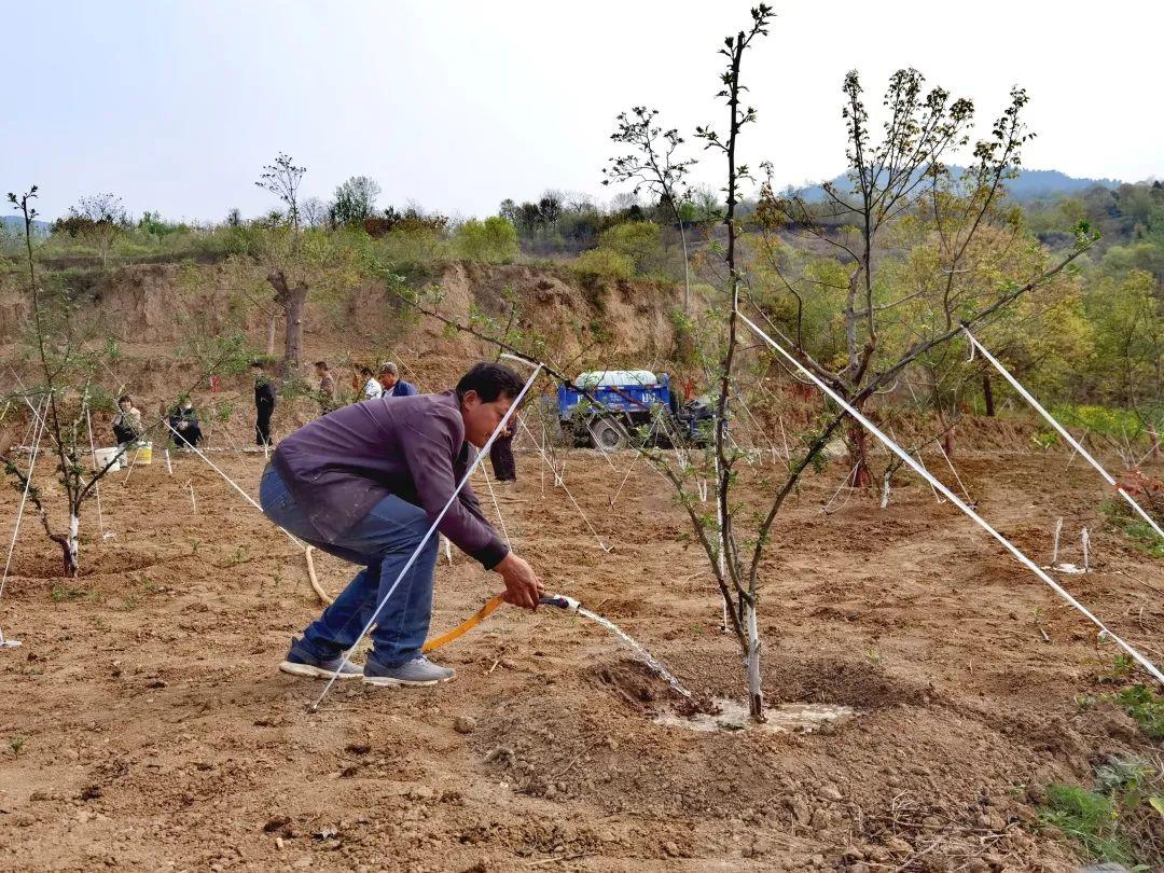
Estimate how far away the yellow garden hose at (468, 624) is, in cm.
355.1
